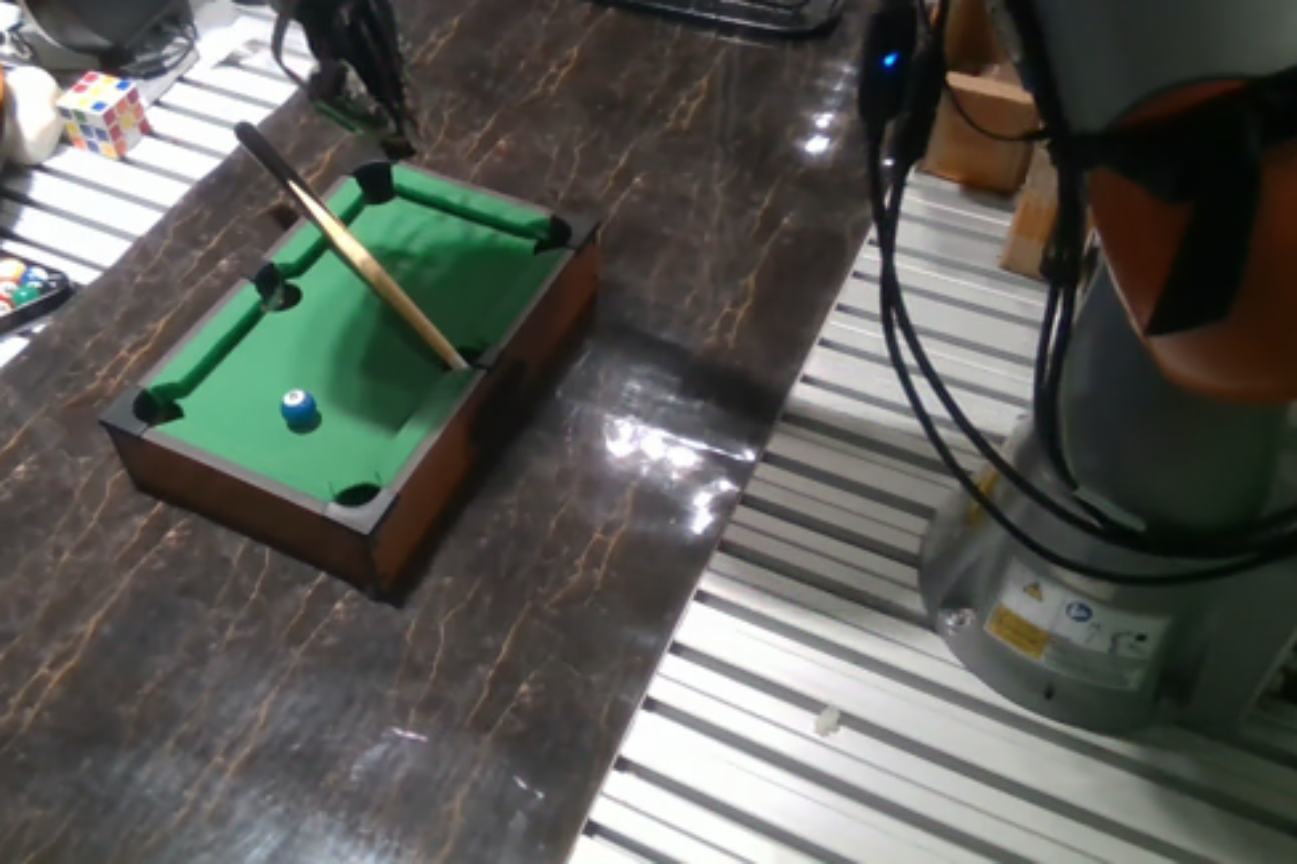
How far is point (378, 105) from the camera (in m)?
0.788
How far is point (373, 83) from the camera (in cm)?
78.6
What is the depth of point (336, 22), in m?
0.744
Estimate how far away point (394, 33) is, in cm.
82.0
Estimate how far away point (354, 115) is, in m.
0.789
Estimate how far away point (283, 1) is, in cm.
72.9
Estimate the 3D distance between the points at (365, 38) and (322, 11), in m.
0.038
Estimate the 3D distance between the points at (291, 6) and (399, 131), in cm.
12.0
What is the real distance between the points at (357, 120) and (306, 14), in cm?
8.0
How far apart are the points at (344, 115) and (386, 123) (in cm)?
4.2
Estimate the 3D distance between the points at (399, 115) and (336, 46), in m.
0.097
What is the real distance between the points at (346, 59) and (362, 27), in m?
0.022
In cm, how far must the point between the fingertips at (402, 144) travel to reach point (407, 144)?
1.8
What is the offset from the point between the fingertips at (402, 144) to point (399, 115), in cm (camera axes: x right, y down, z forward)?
0.0, -1.8, -1.2
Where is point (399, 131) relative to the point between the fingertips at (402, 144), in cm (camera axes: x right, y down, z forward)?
0.1, -0.4, -2.4
